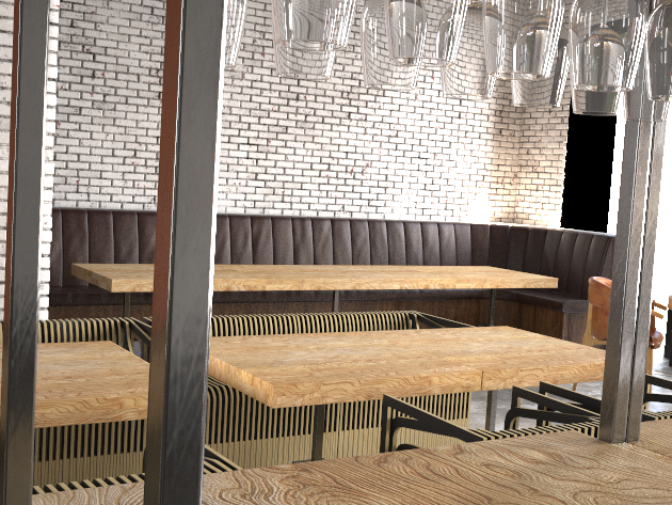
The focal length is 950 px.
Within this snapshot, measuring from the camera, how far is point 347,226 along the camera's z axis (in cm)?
943

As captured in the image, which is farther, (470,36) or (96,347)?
(96,347)

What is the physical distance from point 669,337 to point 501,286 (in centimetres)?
206

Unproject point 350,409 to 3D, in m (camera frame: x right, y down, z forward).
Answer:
(0.08, 0.85, 5.13)

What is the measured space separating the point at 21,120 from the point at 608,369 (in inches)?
48.8

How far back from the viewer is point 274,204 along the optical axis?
9.51 meters

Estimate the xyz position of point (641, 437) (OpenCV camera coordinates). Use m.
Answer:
(0.64, 0.39, 1.97)

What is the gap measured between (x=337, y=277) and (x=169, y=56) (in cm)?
675

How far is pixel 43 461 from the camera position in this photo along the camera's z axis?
4.30m

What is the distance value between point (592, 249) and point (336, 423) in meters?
5.13

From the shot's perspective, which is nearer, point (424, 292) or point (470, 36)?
point (470, 36)

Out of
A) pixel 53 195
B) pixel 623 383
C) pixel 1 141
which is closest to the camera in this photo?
pixel 623 383

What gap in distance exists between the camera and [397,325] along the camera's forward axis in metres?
5.88

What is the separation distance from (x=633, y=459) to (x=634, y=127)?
0.65 metres

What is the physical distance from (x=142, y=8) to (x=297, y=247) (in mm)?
2613

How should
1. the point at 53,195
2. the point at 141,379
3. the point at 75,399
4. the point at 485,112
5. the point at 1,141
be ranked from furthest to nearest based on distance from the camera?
the point at 485,112 → the point at 53,195 → the point at 1,141 → the point at 141,379 → the point at 75,399

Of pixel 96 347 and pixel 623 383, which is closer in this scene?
pixel 623 383

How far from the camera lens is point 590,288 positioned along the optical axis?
7156mm

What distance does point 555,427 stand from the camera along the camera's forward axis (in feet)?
10.8

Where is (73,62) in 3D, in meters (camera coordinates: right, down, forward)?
(-2.31, -1.67, 8.36)

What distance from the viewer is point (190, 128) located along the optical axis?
77cm

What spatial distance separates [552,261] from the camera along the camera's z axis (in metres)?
9.87

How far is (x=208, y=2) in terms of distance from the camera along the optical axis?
76 cm
